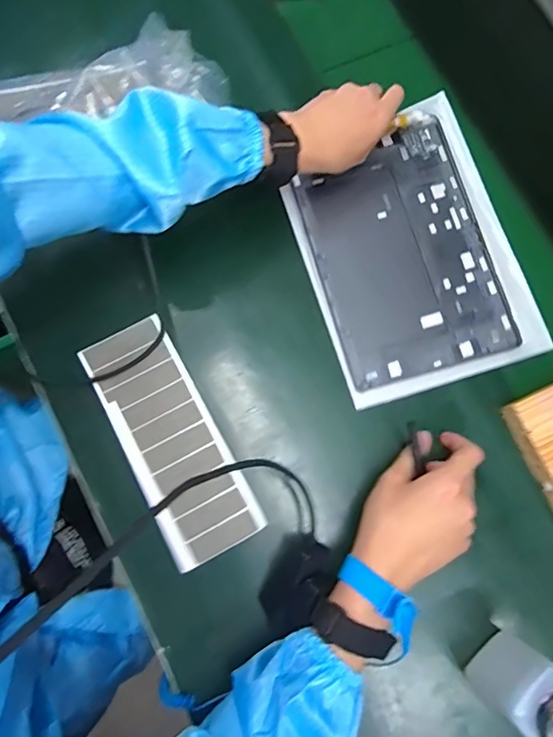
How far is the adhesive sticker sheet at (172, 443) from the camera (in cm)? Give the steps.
Opposite edges: (119, 331), (228, 550)
Physical size ~ 22.1 cm
Size in the image = sqrt((228 - 119)**2 + (550 - 331)**2) = 245 px
Focal length ~ 510 px
Depth = focal length * physical size / size in the image = 510 * 22.1 / 245 = 46.0 cm
